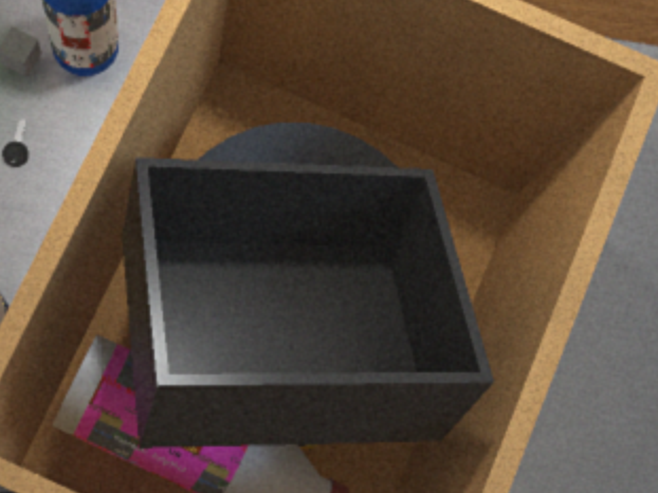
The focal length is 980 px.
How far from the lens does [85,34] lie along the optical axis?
752mm

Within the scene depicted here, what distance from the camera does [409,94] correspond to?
2.522 feet

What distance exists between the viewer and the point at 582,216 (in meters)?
0.627

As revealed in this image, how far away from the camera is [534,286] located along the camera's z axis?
65.7 cm

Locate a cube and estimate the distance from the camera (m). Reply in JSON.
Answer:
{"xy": [20, 51], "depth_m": 0.787}

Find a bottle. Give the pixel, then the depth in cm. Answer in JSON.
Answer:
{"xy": [195, 468], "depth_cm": 61.7}

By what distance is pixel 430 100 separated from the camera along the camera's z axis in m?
0.765

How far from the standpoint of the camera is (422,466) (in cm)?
71.6

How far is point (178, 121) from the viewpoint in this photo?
0.763 meters

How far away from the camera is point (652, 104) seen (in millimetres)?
640
